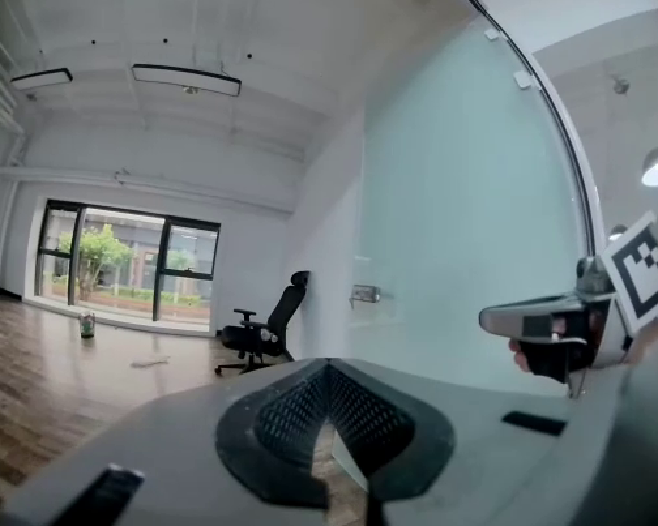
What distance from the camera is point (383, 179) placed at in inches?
37.69

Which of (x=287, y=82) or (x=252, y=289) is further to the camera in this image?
(x=252, y=289)

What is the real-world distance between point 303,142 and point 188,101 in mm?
1938

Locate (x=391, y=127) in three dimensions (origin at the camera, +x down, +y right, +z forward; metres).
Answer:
(-0.747, 0.345, 0.931)

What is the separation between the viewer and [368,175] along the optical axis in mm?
1071

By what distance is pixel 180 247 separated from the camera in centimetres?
278.0

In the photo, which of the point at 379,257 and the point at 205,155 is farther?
the point at 205,155

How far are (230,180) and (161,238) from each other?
149.5cm

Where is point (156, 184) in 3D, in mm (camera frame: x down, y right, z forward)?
(-1064, -2353, 2042)

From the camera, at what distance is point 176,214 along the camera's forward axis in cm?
256.2

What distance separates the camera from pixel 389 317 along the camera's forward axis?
0.83m

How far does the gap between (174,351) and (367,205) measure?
2686 mm

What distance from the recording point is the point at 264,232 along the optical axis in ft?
10.06

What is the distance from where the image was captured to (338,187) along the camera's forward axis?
5.472 feet

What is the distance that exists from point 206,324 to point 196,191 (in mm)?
2119

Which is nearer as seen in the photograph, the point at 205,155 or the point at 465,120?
the point at 465,120

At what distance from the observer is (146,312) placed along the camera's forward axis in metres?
2.50

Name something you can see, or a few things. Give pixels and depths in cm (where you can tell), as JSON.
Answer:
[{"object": "can", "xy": [88, 326]}, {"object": "office chair", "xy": [263, 333], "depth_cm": 180.8}, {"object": "frosted glass door", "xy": [466, 212]}, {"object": "window", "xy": [120, 266]}]
